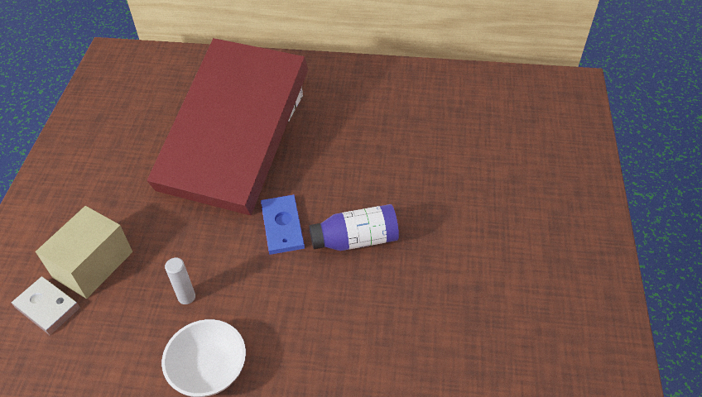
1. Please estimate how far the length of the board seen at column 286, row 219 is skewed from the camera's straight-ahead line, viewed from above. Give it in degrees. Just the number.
11
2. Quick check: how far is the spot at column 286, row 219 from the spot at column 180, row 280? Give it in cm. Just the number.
16.5
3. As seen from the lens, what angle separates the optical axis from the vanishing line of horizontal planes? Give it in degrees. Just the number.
51
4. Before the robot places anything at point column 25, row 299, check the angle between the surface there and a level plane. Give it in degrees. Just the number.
1
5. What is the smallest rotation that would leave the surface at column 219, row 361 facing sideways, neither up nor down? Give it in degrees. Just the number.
90
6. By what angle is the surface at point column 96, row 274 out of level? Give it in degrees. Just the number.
90
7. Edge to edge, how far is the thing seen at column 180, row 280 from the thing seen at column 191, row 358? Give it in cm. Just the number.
4.2
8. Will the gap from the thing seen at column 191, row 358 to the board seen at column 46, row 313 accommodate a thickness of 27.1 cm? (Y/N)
N
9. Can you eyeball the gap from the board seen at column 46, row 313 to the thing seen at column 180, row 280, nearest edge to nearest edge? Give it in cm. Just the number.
11.2
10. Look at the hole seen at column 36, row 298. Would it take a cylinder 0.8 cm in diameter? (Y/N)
Y
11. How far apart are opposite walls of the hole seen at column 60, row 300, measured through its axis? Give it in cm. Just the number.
0.9
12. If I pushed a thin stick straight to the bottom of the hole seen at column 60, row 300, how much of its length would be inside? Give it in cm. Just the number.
1.0
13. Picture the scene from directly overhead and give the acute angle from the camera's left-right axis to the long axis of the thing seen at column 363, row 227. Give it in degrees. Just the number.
12
